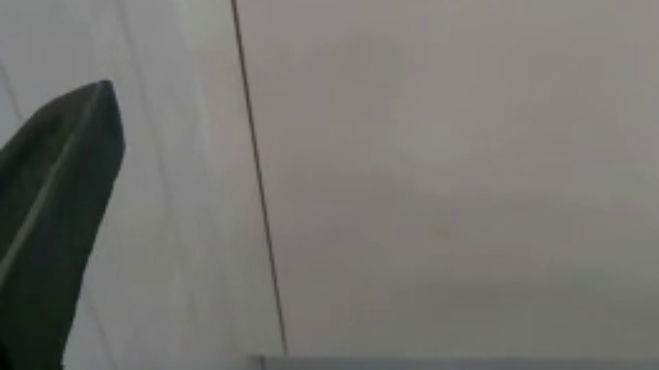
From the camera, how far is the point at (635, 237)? 62.6 cm
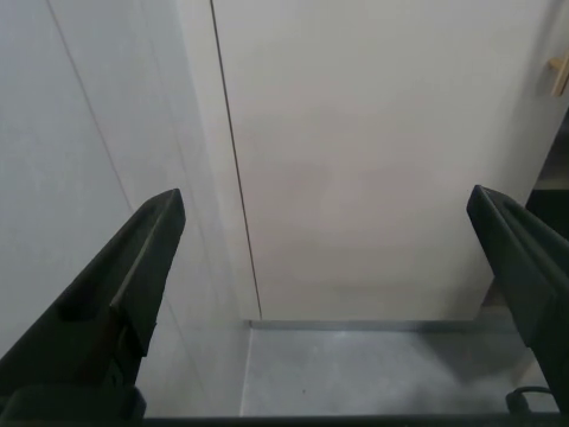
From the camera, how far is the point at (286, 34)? 39.4 cm
